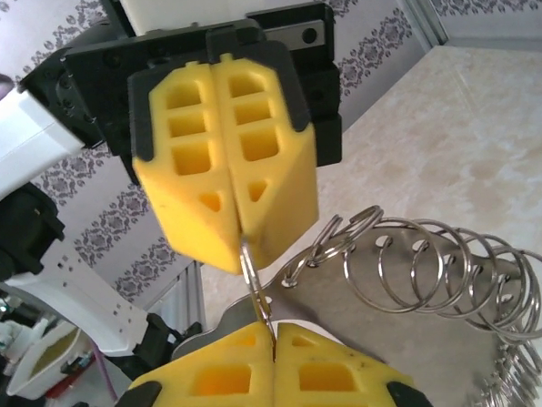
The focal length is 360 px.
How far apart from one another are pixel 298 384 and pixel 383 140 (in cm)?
64.1

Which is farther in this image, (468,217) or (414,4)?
(414,4)

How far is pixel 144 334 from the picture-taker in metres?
0.522

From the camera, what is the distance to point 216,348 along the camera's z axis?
77 mm

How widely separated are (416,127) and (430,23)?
0.291 m

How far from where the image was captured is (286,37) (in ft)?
0.467

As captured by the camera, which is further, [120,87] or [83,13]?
[83,13]

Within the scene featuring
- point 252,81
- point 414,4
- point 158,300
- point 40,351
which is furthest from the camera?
point 40,351

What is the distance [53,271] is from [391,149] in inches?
20.94

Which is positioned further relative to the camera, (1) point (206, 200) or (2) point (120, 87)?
(2) point (120, 87)

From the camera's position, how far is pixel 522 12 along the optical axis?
0.552 meters

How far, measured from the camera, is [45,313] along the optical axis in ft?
4.660

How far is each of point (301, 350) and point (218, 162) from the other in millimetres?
51

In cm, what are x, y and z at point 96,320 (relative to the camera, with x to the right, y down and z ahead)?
(-22.3, 14.9, 45.5)

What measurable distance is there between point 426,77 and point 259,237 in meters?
0.718

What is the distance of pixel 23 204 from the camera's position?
1.228 ft

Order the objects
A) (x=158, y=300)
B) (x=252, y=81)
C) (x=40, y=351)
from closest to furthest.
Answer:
(x=252, y=81) → (x=158, y=300) → (x=40, y=351)

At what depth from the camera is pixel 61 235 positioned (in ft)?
1.339

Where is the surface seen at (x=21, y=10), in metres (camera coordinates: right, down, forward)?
(-0.418, -0.323, 0.600)

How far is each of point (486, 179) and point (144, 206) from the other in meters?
0.654

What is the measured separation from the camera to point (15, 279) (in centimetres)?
37.9

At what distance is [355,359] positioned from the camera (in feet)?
0.233

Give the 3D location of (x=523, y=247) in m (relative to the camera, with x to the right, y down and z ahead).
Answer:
(0.261, 0.045, 0.364)
